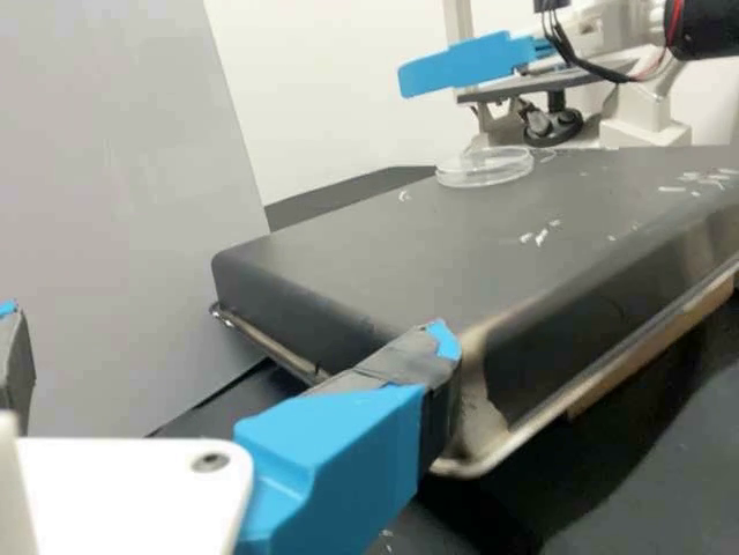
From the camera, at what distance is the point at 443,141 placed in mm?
1178

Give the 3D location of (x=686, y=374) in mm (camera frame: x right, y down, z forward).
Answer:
(198, 59, 324)

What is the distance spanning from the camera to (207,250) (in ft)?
1.363

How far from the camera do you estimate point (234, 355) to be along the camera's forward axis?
0.440 m

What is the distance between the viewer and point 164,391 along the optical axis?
0.398 meters

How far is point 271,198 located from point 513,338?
42.35 inches

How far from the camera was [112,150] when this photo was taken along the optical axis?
36.0 cm

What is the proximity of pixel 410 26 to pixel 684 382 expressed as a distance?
1020 mm

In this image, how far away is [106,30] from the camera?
1.155ft

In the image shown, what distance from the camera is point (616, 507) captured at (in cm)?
24.7

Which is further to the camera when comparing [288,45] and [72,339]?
[288,45]

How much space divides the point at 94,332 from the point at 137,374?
0.148 feet

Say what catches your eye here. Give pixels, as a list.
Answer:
- clear petri dish (485, 167)

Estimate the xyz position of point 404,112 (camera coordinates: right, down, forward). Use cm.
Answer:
(8.9, -39.3, 122.1)

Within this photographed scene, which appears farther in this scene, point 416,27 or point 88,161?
point 416,27

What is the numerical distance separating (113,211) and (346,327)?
0.217 meters

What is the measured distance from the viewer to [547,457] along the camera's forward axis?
285mm

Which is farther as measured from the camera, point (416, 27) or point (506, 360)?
point (416, 27)
